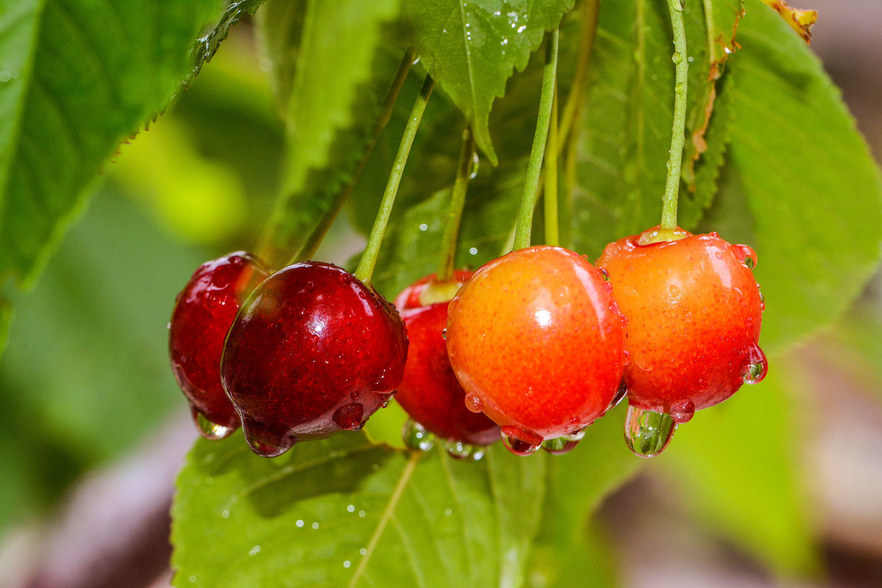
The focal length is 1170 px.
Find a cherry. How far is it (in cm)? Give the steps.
Position in the image: (685, 323)
Opposite edges: (662, 448), (681, 229)
Span in the image = sqrt((681 - 662)^2 + (448 - 229)^2) = 220 px
True span ≈ 2.7 cm
Depth = focal length * true span / span in the image = 1170 * 2.7 / 220 = 14.4 cm
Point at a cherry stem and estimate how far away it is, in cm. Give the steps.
Position in the image: (537, 145)
Opposite edges: (521, 248), (557, 29)
Span in the image = sqrt((557 - 521)^2 + (248 - 29)^2) = 222 px
True span ≈ 2.7 cm
Depth = focal length * true span / span in the image = 1170 * 2.7 / 222 = 14.2 cm
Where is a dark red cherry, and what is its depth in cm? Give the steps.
Position in the image: (311, 357)
Opposite edges: (244, 429), (372, 290)
Span in the image = sqrt((372 - 244)^2 + (429 - 290)^2) = 189 px
True span ≈ 2.3 cm
Depth = focal length * true span / span in the image = 1170 * 2.3 / 189 = 14.2 cm
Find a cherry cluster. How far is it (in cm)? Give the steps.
Position in the image: (474, 343)
Opposite edges: (174, 361), (756, 330)
Span in the image = sqrt((756 - 174)^2 + (361 - 330)^2) = 583 px
True span ≈ 7.1 cm
Depth = focal length * true span / span in the image = 1170 * 7.1 / 583 = 14.2 cm
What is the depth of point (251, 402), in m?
0.140
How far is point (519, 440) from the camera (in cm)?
14.8
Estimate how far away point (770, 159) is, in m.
0.202
